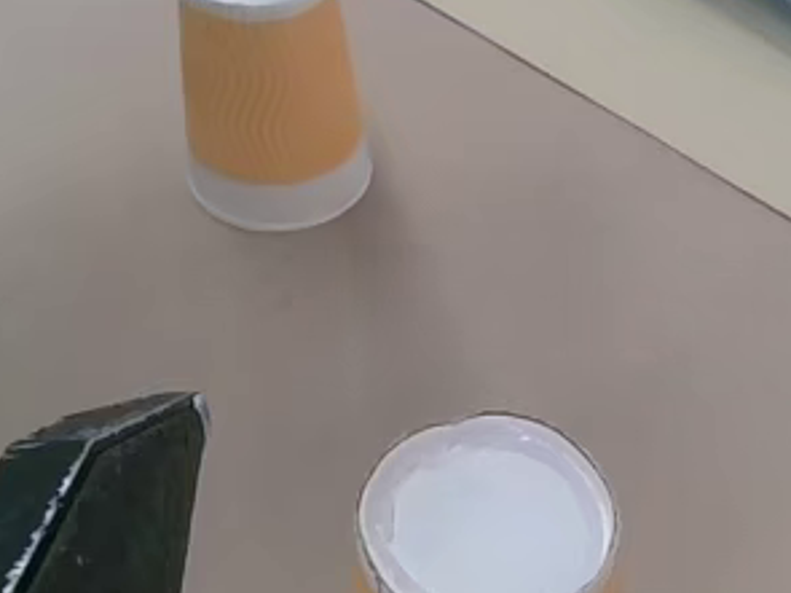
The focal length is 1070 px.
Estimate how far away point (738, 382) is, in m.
0.343
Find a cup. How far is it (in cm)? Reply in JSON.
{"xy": [269, 79], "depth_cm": 35.6}
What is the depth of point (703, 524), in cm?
30.4
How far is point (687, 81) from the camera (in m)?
0.464
